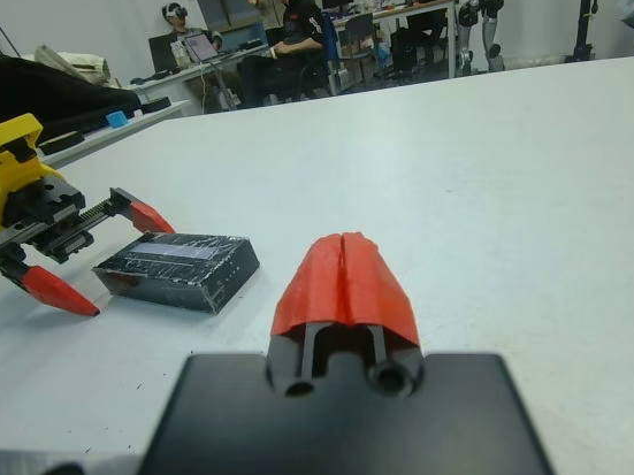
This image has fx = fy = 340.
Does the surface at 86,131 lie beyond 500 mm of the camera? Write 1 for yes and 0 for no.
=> 1
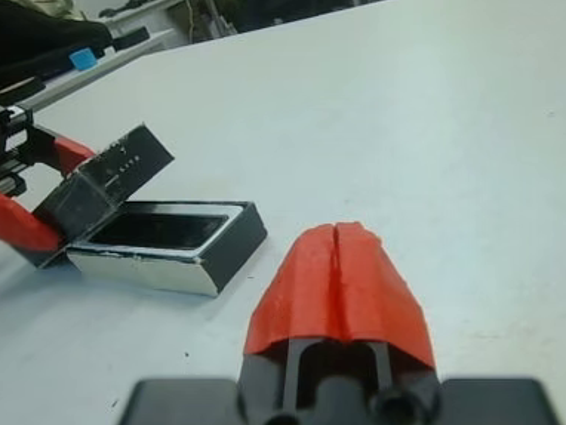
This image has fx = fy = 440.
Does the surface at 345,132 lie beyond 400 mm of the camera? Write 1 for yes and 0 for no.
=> 0
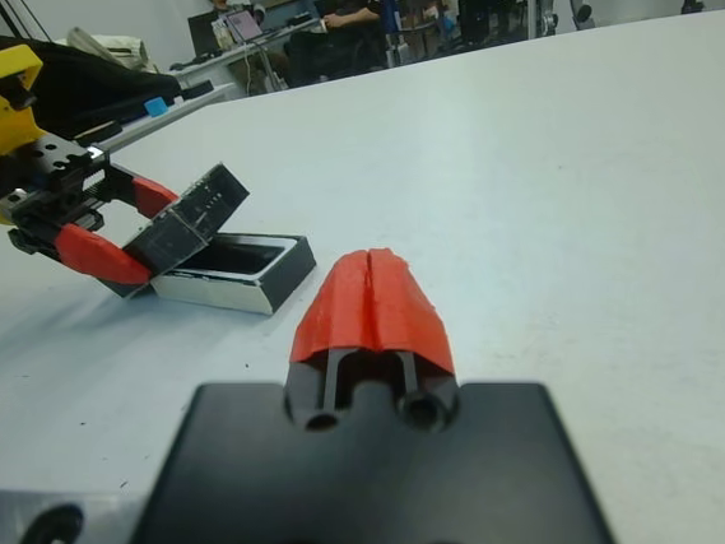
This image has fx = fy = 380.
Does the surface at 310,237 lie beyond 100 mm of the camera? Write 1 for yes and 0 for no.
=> 1
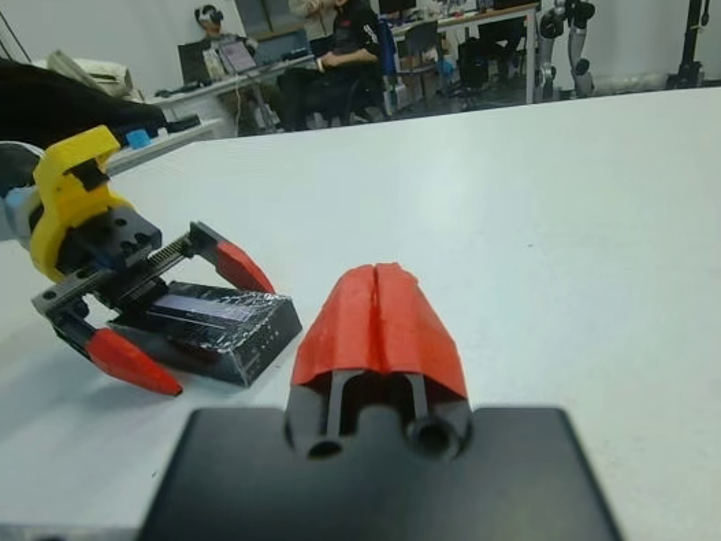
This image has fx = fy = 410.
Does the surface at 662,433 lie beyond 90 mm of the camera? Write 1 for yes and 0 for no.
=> 1
